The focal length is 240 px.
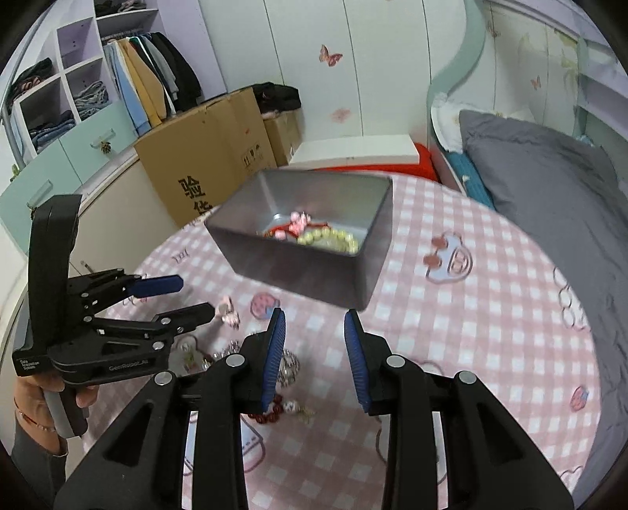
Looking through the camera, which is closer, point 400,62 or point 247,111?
point 247,111

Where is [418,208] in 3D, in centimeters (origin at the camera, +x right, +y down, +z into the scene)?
(11.9, -5.4, 25.3)

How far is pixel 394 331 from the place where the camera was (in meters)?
0.168

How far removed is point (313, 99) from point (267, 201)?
3.851ft

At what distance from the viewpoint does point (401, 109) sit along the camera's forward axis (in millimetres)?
1078

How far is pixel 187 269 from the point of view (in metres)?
0.263

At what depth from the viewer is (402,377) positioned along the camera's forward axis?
0.225ft

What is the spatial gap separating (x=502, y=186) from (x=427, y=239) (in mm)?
641

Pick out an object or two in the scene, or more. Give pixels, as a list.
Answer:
- pale green bead bracelet (329, 239)

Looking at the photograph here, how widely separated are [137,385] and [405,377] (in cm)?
23.9

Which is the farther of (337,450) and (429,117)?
(429,117)

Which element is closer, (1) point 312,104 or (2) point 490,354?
(2) point 490,354

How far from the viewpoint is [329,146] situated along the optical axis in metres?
1.200

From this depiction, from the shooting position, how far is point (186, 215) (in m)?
0.957

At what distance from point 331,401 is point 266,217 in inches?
8.20

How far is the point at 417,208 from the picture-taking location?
0.828ft

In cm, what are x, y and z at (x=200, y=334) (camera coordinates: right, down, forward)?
(-10.3, 7.3, 19.7)

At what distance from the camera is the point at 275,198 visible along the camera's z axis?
0.885ft
